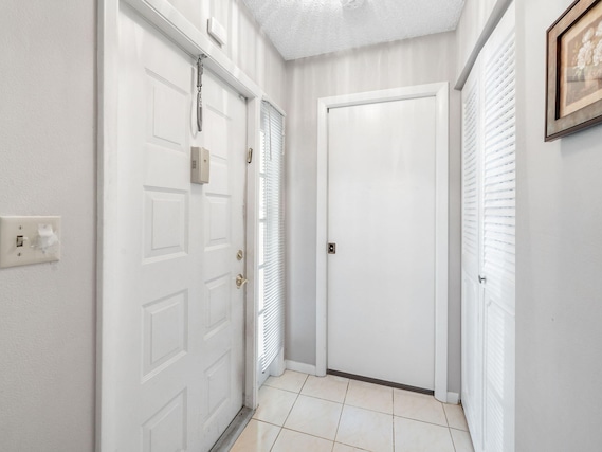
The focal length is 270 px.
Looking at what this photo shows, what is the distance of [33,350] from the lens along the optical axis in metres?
0.68

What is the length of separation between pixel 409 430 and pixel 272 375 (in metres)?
1.01

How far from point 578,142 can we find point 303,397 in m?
1.96

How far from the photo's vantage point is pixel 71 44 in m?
0.74

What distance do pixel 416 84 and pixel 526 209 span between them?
54.3 inches

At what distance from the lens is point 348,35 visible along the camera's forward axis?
1.87 metres

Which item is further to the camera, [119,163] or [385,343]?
[385,343]

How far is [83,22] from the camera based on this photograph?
77cm

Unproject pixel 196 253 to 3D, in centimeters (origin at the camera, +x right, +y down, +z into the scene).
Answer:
(-50, 13, 130)

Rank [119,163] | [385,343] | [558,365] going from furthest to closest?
[385,343], [119,163], [558,365]

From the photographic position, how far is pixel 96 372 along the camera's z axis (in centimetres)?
82

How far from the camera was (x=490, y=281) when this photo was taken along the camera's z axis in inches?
48.6

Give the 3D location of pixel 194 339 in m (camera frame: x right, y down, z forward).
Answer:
(-0.51, 0.54, 1.30)

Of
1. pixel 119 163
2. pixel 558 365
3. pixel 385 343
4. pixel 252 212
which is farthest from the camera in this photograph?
pixel 385 343

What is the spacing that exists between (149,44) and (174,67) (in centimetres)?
12

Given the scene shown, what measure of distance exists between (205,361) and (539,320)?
54.6 inches

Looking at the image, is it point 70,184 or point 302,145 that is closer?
point 70,184

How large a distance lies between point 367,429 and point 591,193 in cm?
163

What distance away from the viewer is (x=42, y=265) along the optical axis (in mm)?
694

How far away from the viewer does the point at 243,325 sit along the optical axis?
68.3 inches

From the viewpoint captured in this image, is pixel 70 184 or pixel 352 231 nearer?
pixel 70 184

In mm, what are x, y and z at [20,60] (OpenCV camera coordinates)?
(-654, -385, 646)

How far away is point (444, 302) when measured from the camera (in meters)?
1.83
